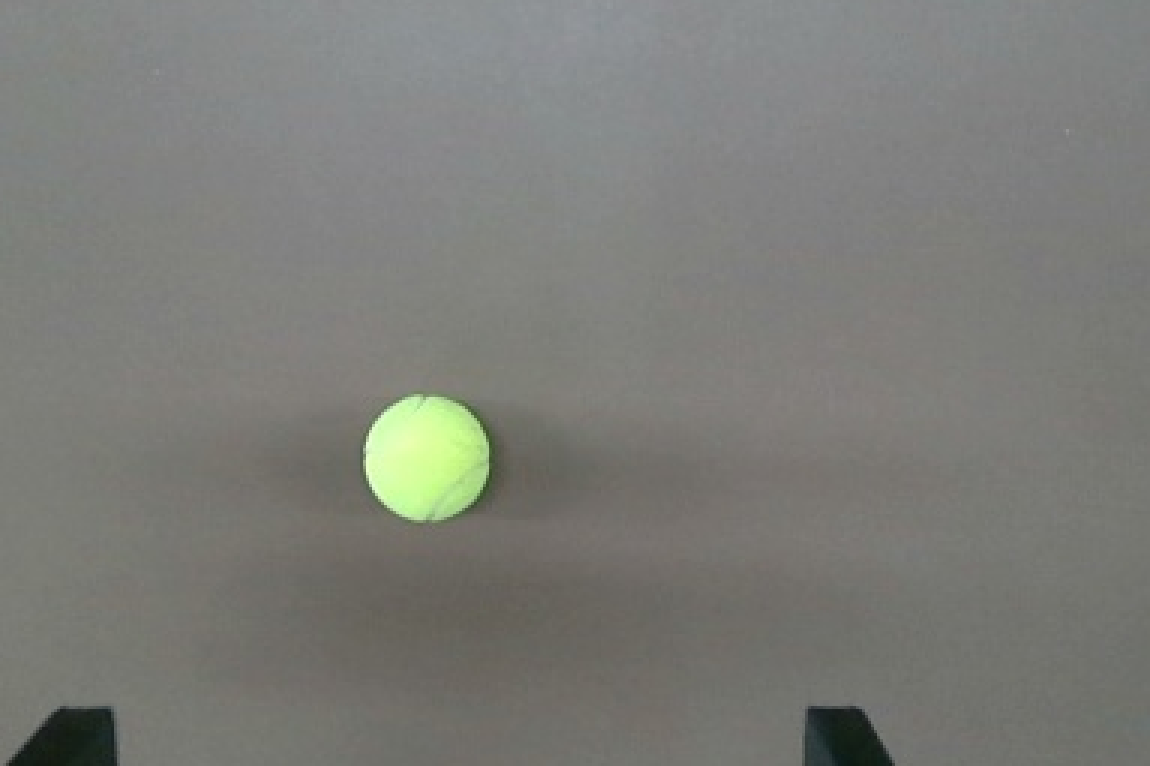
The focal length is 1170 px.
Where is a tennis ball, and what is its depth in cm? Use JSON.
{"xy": [424, 455], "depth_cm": 59.6}
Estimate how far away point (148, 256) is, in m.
0.638
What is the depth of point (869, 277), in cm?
63.0
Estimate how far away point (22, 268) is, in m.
0.640
